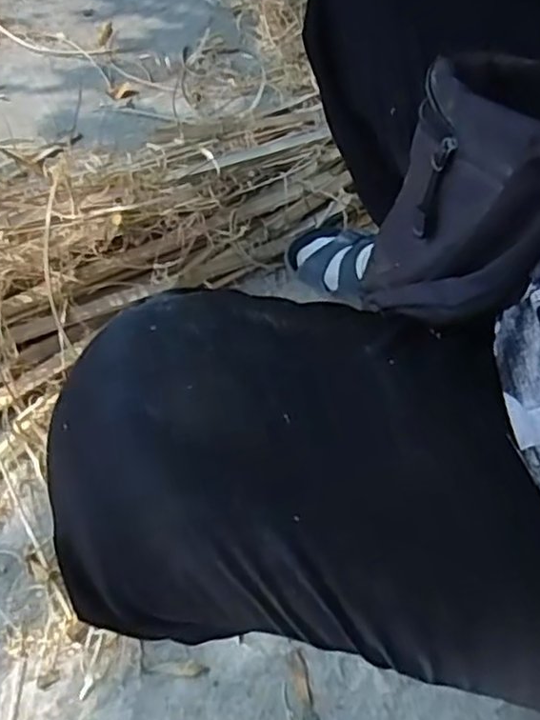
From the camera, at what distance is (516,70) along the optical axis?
41.5 centimetres

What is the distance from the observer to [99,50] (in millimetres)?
1169

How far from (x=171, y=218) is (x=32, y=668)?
1.561 ft

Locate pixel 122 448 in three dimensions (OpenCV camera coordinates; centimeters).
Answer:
(-6.3, 3.7, 30.5)

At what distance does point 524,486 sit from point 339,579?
0.10 metres

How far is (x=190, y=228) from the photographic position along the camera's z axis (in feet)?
2.74

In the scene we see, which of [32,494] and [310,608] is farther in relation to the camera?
[32,494]

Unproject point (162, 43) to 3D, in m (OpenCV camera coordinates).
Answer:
(-0.189, -0.555, 1.168)

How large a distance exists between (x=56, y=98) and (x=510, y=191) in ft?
3.18

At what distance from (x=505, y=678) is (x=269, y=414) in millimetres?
184

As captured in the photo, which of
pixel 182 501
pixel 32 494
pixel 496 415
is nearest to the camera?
pixel 182 501

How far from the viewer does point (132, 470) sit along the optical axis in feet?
1.00

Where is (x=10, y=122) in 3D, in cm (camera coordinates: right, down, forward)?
(-42.2, -38.5, 108.7)

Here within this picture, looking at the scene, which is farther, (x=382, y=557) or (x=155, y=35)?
(x=155, y=35)

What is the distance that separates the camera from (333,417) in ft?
1.04

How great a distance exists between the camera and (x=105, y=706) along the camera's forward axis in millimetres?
649

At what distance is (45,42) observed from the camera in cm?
117.7

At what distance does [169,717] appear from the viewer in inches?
25.45

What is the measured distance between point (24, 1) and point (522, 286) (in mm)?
1257

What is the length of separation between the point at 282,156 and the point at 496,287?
61.7 cm

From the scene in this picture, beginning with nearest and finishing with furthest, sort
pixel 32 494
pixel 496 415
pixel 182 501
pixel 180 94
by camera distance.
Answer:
pixel 182 501 < pixel 496 415 < pixel 32 494 < pixel 180 94

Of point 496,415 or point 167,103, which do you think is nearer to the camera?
point 496,415

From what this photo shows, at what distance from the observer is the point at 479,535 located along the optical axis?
0.32 metres
